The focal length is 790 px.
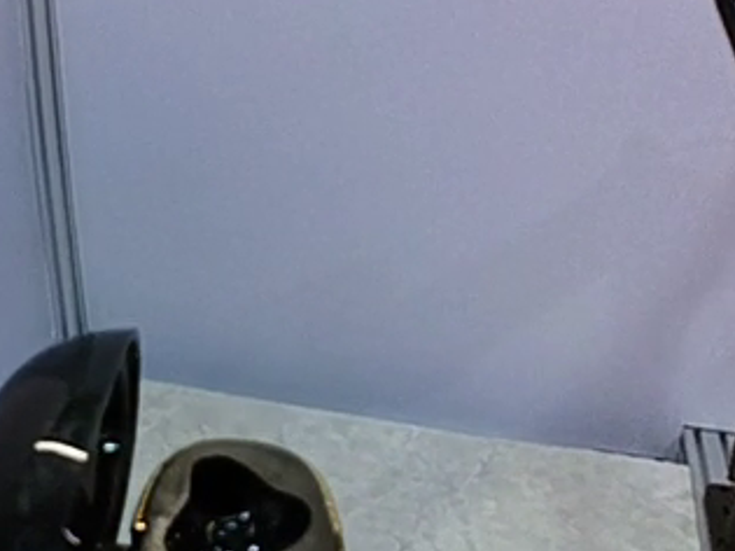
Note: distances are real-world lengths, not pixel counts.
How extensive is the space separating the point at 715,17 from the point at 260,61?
1.482 feet

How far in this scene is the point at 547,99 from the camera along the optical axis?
73.7 centimetres

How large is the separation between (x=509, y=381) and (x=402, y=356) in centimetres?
12.0

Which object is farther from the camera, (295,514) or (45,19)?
(45,19)

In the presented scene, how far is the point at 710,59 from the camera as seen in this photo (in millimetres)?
685

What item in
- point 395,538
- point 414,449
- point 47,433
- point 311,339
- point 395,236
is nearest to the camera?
point 47,433

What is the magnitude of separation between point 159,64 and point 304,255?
26.2cm

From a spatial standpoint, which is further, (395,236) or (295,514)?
(395,236)

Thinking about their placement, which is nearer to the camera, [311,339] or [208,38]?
[208,38]

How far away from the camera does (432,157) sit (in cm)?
78.5

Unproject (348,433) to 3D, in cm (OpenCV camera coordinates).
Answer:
(-1.7, 15.5, 77.8)

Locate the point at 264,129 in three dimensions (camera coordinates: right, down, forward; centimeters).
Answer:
(-10.5, -15.3, 81.9)

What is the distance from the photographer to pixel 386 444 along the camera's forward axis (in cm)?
76.4

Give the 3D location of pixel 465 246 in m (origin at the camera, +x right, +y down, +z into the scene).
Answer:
(0.099, -0.030, 0.804)

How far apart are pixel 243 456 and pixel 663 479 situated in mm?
707

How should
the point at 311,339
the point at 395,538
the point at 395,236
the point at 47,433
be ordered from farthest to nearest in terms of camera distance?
the point at 311,339 → the point at 395,236 → the point at 395,538 → the point at 47,433

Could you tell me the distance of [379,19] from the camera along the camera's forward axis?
2.471ft

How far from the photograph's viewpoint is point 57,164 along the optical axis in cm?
88.3

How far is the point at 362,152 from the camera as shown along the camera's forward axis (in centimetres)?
80.1

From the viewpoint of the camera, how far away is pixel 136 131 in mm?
858

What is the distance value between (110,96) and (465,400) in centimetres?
51.9

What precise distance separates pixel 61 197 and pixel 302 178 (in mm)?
304

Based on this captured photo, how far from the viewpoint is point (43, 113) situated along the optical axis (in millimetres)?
857
